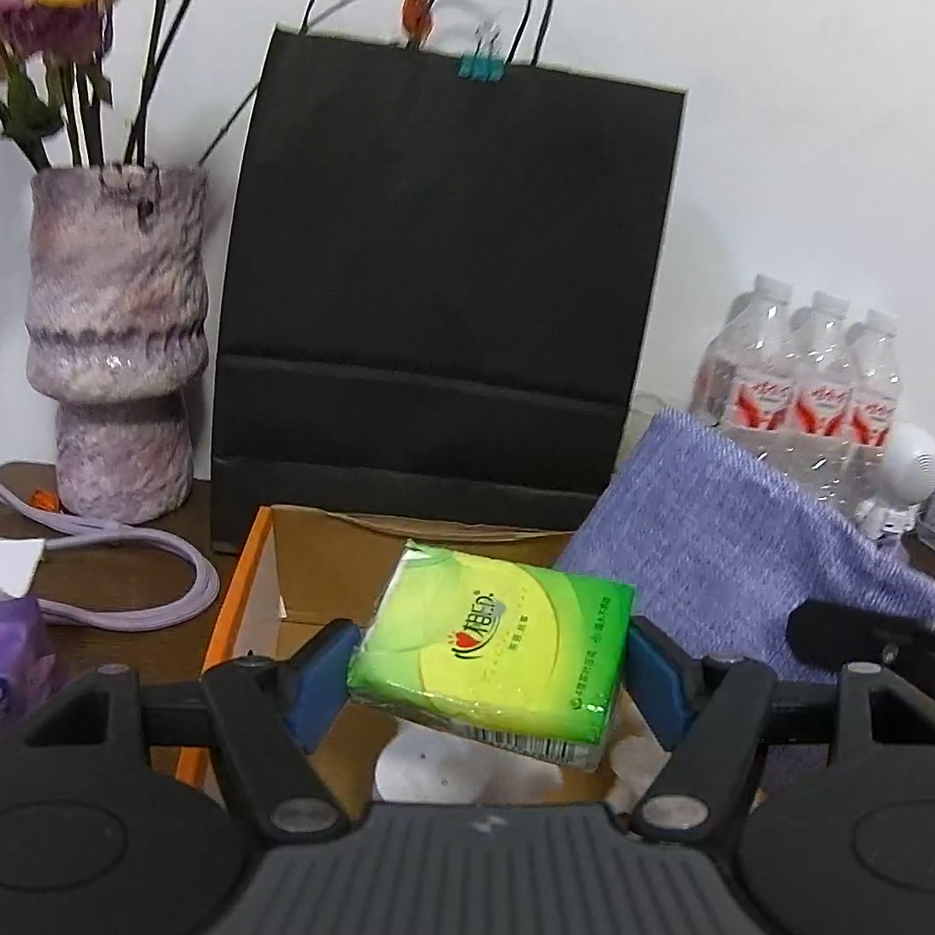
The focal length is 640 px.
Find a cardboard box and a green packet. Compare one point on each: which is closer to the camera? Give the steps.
Cardboard box: at (309, 569), depth ≈ 32.1 cm
Green packet: at (497, 653), depth ≈ 13.7 cm
Compare the depths: 13.7 < 32.1
Closer: green packet
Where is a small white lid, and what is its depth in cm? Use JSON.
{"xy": [766, 286], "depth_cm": 45.1}
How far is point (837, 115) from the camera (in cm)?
42.7
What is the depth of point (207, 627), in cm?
31.4
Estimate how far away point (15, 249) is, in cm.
39.3
